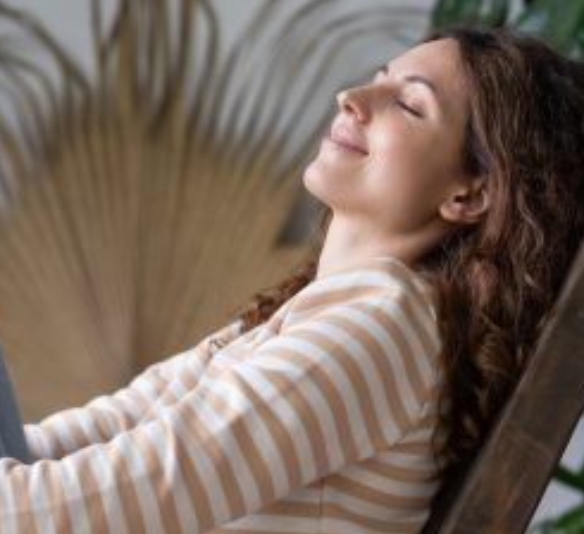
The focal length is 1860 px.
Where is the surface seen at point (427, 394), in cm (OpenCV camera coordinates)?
(10, 9, 133)

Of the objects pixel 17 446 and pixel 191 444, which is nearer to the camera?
pixel 191 444

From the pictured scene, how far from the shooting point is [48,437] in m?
1.66

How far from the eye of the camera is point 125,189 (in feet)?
11.0

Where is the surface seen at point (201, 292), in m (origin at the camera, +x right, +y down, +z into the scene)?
(-0.16, 0.04, 3.33)

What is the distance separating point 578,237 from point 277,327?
240 millimetres

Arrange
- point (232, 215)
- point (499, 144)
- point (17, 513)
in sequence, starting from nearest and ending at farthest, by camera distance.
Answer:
point (17, 513)
point (499, 144)
point (232, 215)

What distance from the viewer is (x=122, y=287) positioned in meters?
3.34

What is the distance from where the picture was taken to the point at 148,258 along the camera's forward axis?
3.34m

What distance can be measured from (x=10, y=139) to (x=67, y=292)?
12.2 inches

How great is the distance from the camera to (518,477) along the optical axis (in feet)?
4.11

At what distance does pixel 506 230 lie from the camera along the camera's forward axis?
144 centimetres

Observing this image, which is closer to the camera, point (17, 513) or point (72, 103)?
point (17, 513)

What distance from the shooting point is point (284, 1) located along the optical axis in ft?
11.3

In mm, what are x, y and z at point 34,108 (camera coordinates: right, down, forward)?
(-475, -294, 3422)

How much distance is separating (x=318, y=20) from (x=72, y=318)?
0.71 meters

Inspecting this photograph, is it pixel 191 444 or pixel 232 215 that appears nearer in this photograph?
pixel 191 444

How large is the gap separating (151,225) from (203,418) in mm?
2119

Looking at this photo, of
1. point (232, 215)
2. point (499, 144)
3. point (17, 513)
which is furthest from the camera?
point (232, 215)

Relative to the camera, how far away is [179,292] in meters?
3.33

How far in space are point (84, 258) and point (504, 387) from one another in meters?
2.04

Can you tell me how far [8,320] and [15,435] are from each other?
1.87 m

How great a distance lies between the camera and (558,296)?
1.33 m
